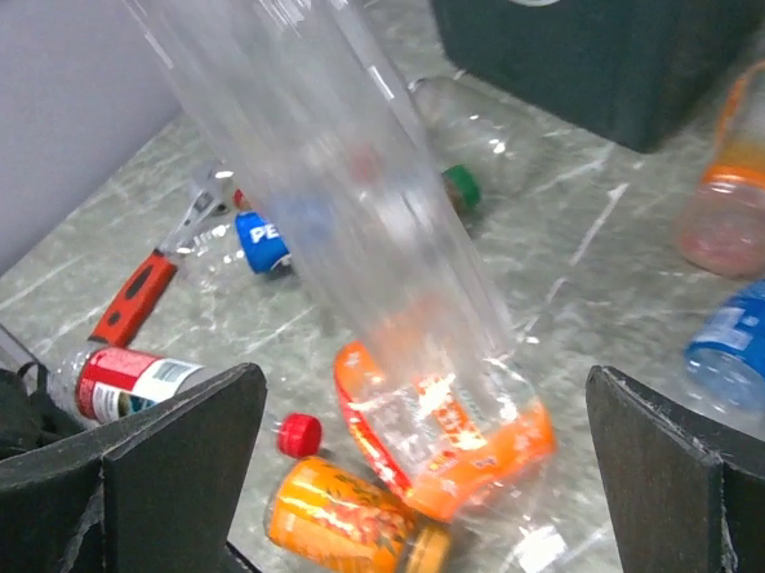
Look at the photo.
[request] Is 20 cm more than the distance from the fingertips to the dark green bin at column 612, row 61? Reply YES or NO.
[reply] NO
[request] The blue-labelled bottle at column 748, row 349 — how far ahead of the fingertips along the approach axis in centimeters?
[reply] 12.4 cm
[request] Compute the lateral displacement of the blue-labelled bottle at column 748, row 349 from the center of the fingertips. [centimeters]
[reply] right 19.5 cm
